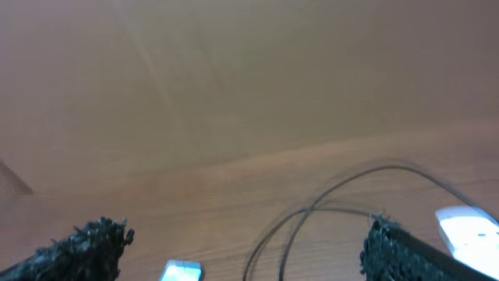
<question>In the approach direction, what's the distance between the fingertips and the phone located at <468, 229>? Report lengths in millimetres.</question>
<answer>171 mm.</answer>
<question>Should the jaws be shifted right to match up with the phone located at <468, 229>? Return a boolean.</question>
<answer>True</answer>
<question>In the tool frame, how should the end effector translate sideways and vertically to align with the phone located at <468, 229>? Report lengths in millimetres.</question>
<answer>279 mm to the right, then 164 mm down.</answer>
